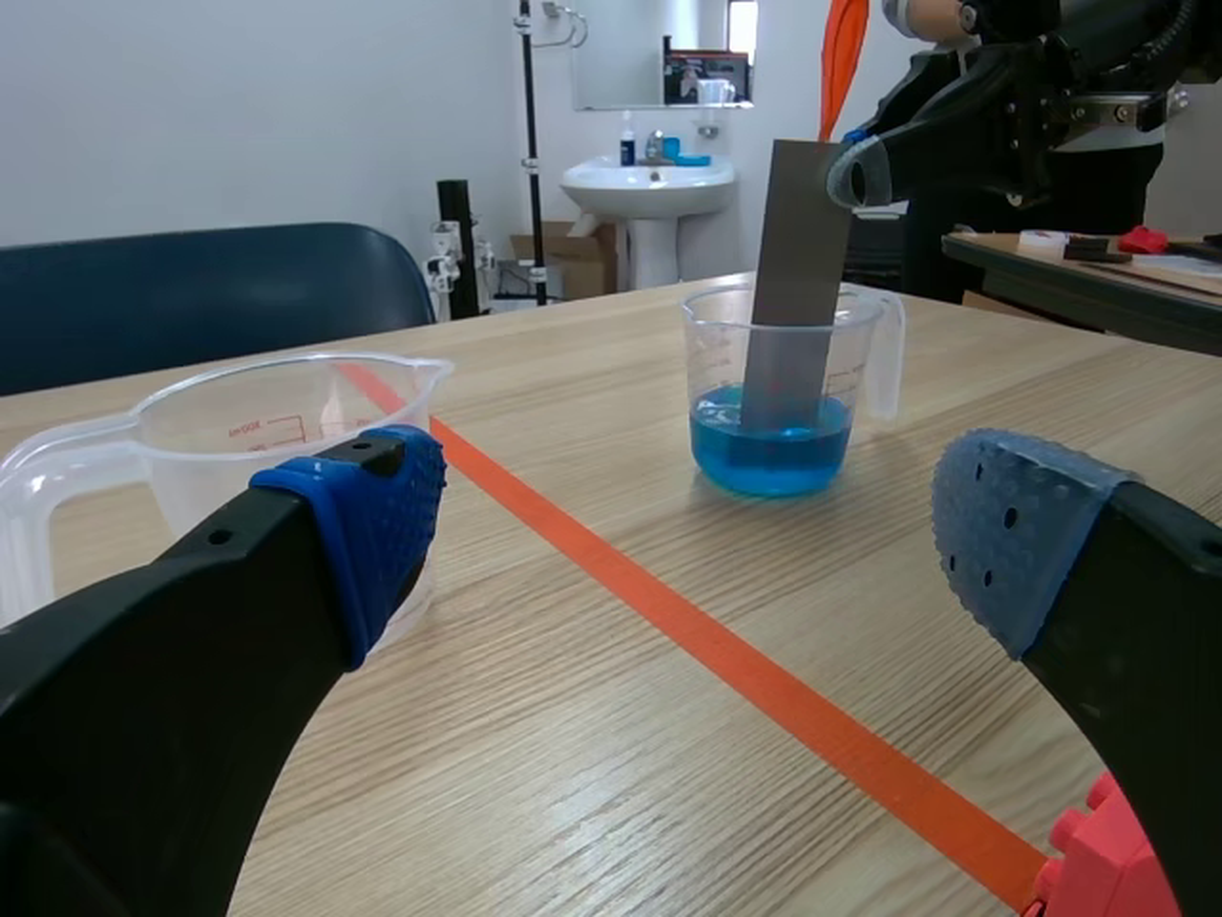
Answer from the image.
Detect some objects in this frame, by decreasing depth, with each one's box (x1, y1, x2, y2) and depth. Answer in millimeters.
- cardboard box: [512, 222, 619, 300], 2745 mm
- wall mirror: [567, 0, 758, 111], 2676 mm
- white pedestal sink: [561, 157, 737, 288], 2492 mm
- white tape roll: [1018, 231, 1069, 254], 1008 mm
- red object: [1119, 225, 1169, 254], 982 mm
- dark blue chair: [0, 224, 435, 395], 624 mm
- clear plastic measuring cup: [684, 285, 905, 497], 334 mm
- clear plastic measuring cup: [0, 353, 453, 644], 253 mm
- orange tape strip: [344, 367, 1044, 911], 185 mm
- red object: [1029, 774, 1180, 917], 144 mm

